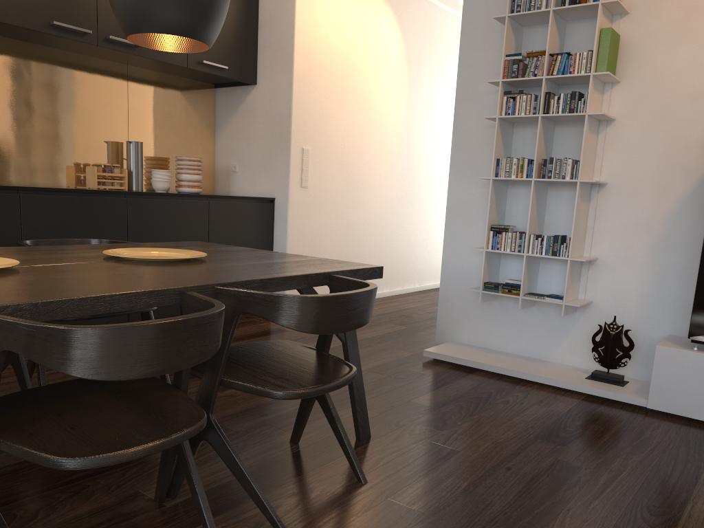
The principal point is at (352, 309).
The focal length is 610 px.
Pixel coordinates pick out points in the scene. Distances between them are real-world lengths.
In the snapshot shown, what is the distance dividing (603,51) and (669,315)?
1.36 m

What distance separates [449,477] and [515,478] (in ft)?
0.77

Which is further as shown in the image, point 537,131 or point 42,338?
point 537,131

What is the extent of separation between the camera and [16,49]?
3.71m

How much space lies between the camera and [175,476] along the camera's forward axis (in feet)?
5.99

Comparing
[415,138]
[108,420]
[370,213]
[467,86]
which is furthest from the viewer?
[415,138]

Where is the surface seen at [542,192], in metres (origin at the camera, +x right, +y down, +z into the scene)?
(1.05, -0.64, 3.35)

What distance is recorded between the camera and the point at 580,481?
6.95ft

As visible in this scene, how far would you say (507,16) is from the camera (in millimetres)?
3209

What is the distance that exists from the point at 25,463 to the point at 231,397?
937mm

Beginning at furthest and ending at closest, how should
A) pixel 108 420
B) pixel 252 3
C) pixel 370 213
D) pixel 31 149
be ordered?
pixel 370 213 > pixel 252 3 > pixel 31 149 > pixel 108 420

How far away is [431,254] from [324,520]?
4.91 metres

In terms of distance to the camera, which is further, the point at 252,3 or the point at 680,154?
the point at 252,3

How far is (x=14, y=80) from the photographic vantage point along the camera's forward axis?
3.73 metres

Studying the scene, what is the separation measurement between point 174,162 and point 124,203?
1172 millimetres

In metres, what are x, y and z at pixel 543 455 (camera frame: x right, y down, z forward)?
(0.73, 0.56, 2.32)

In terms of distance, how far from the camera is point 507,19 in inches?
126

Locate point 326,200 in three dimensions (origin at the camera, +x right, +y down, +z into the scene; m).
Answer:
(-0.21, -0.89, 4.94)

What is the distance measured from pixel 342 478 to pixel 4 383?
175 centimetres

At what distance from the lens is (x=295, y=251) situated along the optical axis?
474cm

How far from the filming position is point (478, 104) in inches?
142

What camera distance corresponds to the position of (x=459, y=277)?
3.80 meters

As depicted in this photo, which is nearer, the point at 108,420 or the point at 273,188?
the point at 108,420
